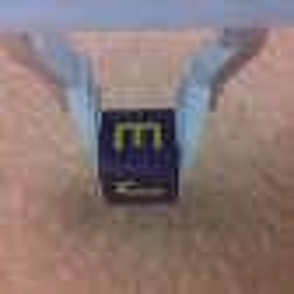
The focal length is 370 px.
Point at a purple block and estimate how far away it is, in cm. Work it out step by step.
Location: (138, 152)
Edge pixels: (99, 155), (176, 155)
Size in pixels = 176 - 99 = 77 px
Physical size ≈ 3.6 cm
Distance = focal length · physical size / size in pixels = 370 · 3.6 / 77 = 17.3 cm
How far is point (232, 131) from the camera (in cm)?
25.8
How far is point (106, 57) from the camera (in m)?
0.294
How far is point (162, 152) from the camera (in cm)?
17.1
